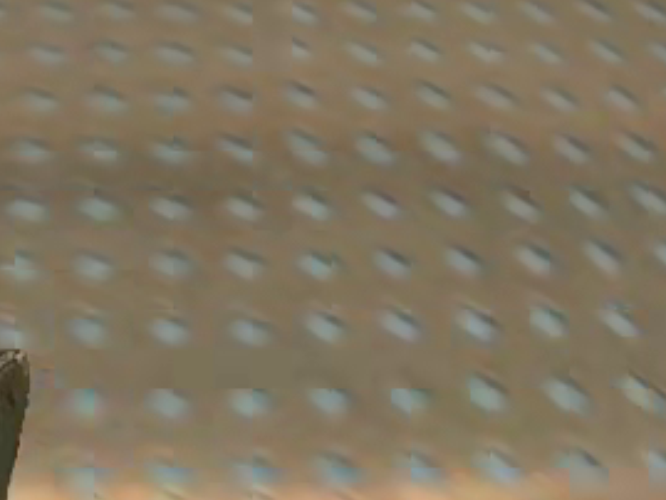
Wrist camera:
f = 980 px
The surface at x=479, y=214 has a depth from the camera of 8.8 in.
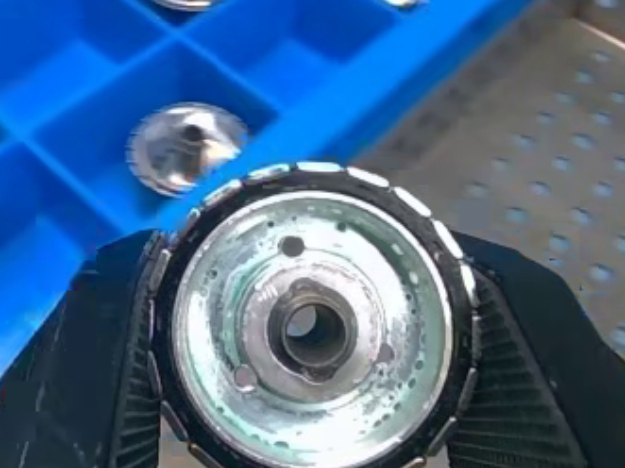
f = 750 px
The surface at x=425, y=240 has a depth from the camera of 3.5 in.
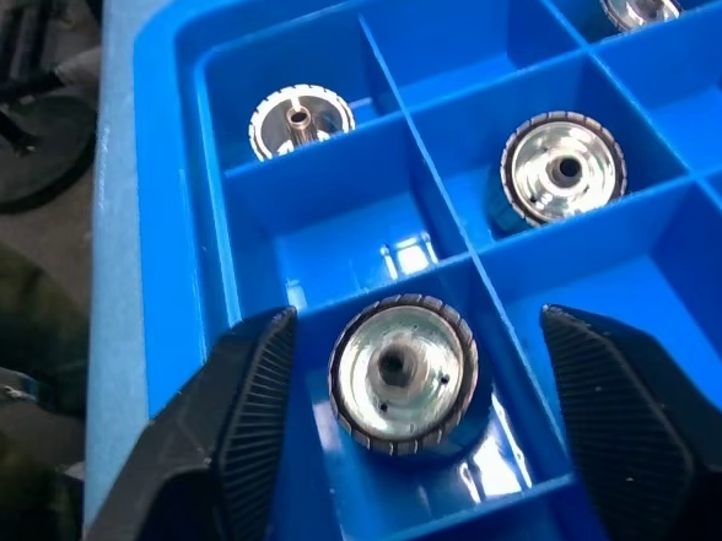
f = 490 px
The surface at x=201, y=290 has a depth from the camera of 4.5 in.
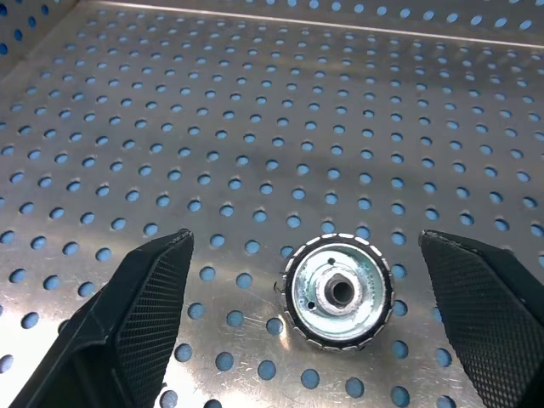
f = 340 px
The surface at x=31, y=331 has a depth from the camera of 6.4 in.
